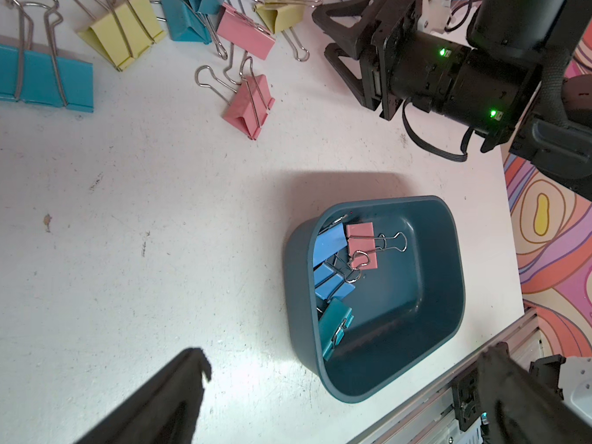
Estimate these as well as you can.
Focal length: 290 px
**Question:** If the teal binder clip located at (x=28, y=77) had been mistakenly moved to exactly where the yellow clip located at (x=281, y=15) is, which way would it need to go back in the image, right or left?
**Answer:** Left.

**Question:** To get closer to the teal binder clip located at (x=28, y=77), which way should the gripper slide sideways in the camera's view, right or left?
**Answer:** Left.

**Question:** Hand placement for shoving the yellow clip located at (x=281, y=15) away from the gripper: right or left side of it, from the camera's view?
**Answer:** Right.

